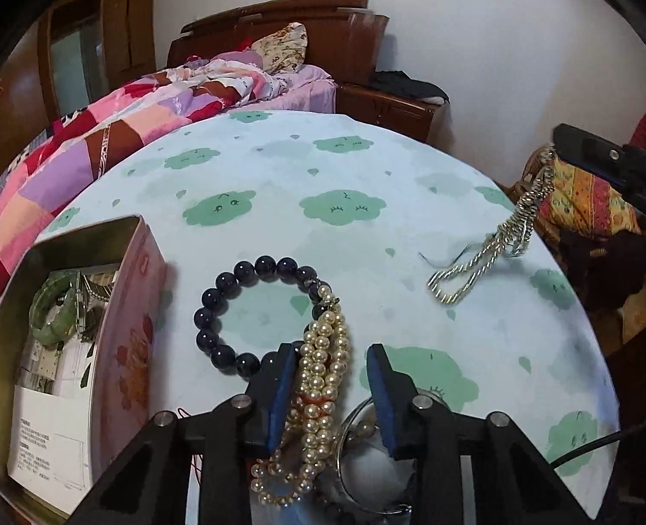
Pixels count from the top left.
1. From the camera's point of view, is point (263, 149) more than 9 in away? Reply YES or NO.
YES
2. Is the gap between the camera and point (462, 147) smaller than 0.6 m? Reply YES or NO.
NO
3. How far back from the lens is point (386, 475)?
92 mm
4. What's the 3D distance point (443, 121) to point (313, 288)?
1654 mm
